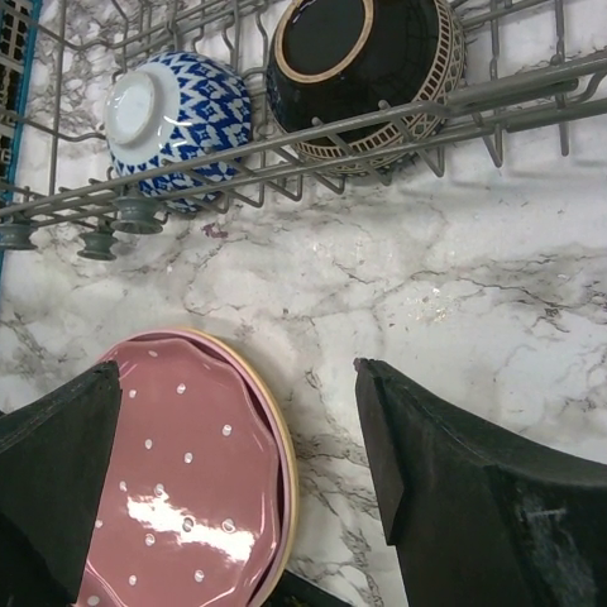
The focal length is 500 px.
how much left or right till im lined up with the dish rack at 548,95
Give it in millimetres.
right by 107 mm
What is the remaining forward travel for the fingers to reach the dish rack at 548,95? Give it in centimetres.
8.5 cm
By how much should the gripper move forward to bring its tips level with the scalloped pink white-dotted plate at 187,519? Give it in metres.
0.020 m
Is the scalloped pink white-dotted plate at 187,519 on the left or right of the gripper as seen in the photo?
left
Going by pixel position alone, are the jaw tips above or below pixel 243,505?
above
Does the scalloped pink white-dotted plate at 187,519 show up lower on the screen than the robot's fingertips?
yes
